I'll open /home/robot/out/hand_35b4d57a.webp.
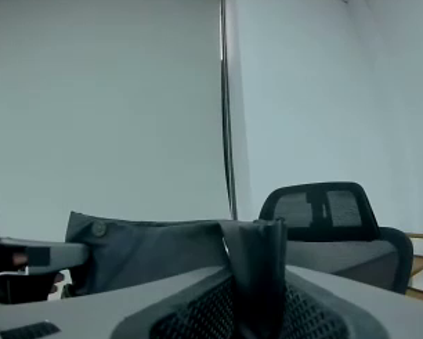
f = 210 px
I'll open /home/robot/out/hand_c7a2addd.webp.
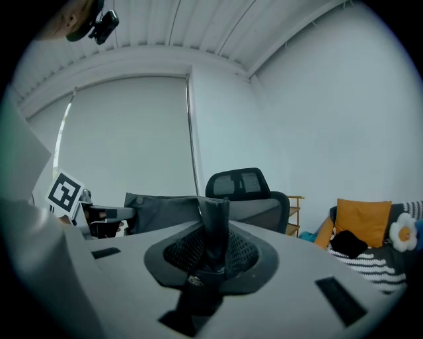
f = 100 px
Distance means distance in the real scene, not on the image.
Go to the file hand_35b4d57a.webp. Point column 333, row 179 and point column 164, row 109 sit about 39 inches from each other.
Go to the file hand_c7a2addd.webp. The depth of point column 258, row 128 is 50 inches.
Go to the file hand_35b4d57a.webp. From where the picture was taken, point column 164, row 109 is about 43 inches away.
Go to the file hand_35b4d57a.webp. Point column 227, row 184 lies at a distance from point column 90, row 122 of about 30 inches.
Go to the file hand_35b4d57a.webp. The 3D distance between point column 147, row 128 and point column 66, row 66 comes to 23 inches.
